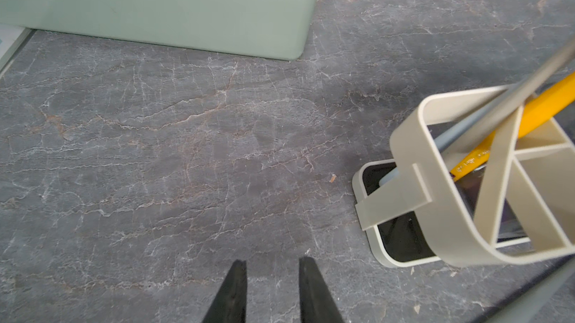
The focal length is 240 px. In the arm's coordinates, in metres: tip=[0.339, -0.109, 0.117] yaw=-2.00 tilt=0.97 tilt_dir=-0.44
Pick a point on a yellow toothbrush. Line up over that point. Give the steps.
Yellow toothbrush: at (543, 114)
Going straight down, the gripper lands at: (269, 275)
Offset right in the picture ≈ 0.138 m
Offset up in the picture ≈ 0.066 m
Picture right, in the arm's axes = (cos(yaw), sin(yaw)) = (cos(-2.00), sin(-2.00)) = (-0.416, -0.909)
Picture up, in the arm's axes = (-sin(yaw), cos(yaw)) = (0.909, -0.416)
Move = offset right × picture right + offset up × picture up = 0.138 × (-0.416, -0.909) + 0.066 × (0.909, -0.416) = (0.003, -0.153) m
New position = tip + move = (0.339, -0.109) + (0.003, -0.153) = (0.342, -0.262) m
Distance to move = √(0.003² + (-0.153)²) = 0.153 m
Lined up to begin with (within 0.02 m)? 0.153 ≥ 0.02, so no
